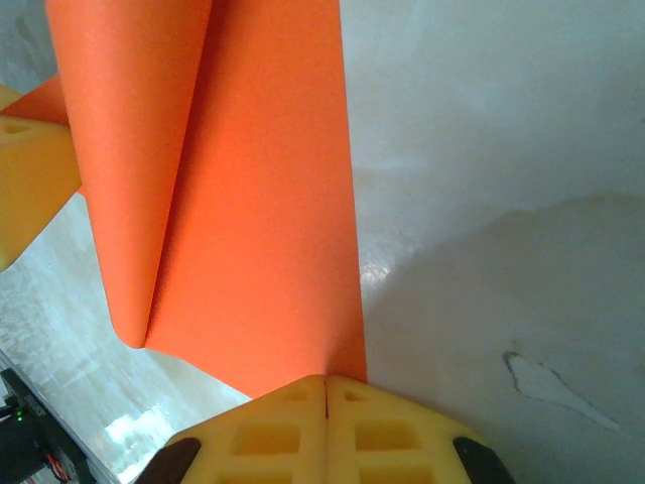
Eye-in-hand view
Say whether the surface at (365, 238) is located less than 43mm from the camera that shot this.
No.
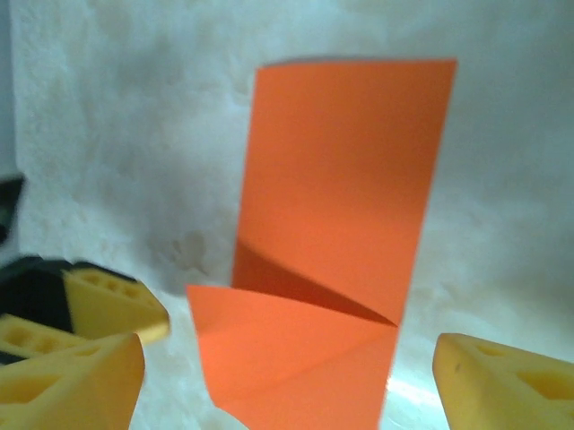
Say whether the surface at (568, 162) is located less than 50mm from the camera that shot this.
No.
